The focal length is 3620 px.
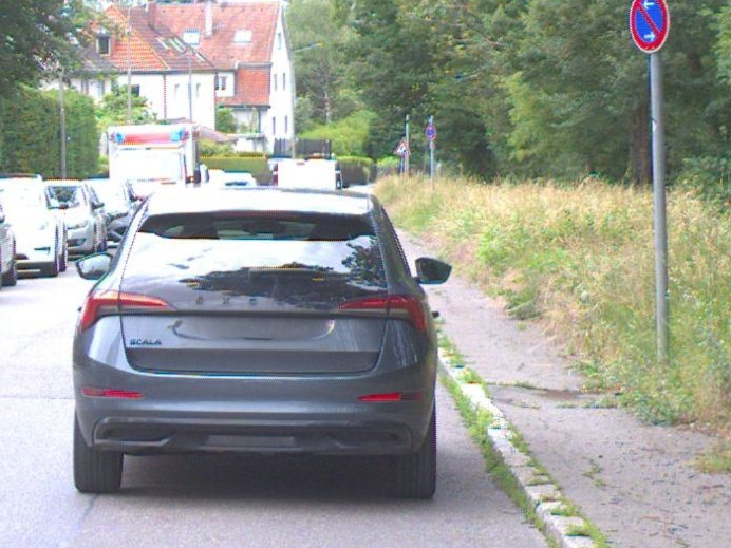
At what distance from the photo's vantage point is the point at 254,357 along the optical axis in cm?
1603

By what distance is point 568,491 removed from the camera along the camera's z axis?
16973 millimetres

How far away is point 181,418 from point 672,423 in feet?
19.8

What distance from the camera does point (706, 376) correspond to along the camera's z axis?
2253 cm

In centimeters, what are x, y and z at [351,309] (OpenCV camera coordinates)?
(-6, 16, 1596)

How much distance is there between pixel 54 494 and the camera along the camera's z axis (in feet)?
57.1

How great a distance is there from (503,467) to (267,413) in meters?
3.81

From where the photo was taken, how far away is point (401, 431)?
16054mm

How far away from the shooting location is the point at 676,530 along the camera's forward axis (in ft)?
50.0

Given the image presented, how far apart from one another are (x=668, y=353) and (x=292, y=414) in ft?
32.9

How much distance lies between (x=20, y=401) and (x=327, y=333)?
8330mm

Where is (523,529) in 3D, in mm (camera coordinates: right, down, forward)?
(700, 1126, 16094)

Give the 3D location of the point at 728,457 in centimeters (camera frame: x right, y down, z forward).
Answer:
(191, 96, 1919)

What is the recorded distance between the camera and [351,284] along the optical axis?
16.2 m

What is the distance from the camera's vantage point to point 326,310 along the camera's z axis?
16.0m

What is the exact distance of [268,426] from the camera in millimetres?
15936
